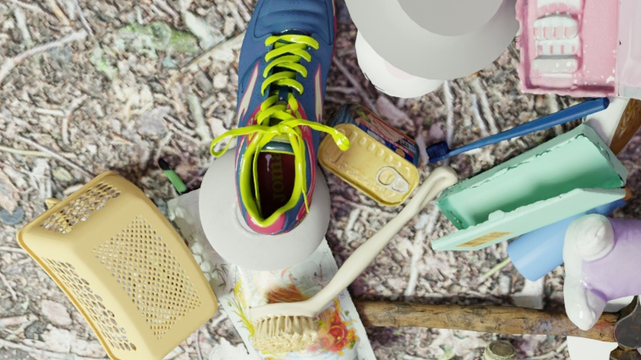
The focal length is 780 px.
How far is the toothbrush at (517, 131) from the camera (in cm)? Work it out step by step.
Edge pixels: (427, 155), (609, 101)
Actual size across the view ≈ 17.4 cm
Size in the image = √((609 - 427)² + (155 - 101)²) = 190 px
Distance from the camera = focal length × actual size / size in the image = 780 × 17.4 / 190 = 71.4 cm
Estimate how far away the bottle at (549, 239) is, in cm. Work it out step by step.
Edge pixels: (509, 257), (628, 198)
Actual size across the view ≈ 13.3 cm
Size in the image = √((628 - 509)² + (257 - 198)²) = 133 px
Distance from the camera = focal length × actual size / size in the image = 780 × 13.3 / 133 = 78.0 cm
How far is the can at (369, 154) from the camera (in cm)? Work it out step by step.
Edge pixels: (331, 121), (419, 181)
Actual size across the view ≈ 10.3 cm
Size in the image = √((419 - 331)² + (181 - 121)²) = 107 px
Distance from the camera = focal length × actual size / size in the image = 780 × 10.3 / 107 = 75.1 cm
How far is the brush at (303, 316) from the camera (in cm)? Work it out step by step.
Edge pixels: (252, 338), (457, 181)
Actual size across the view ≈ 26.1 cm
Size in the image = √((457 - 252)² + (338 - 181)²) = 258 px
Distance from the camera = focal length × actual size / size in the image = 780 × 26.1 / 258 = 78.9 cm
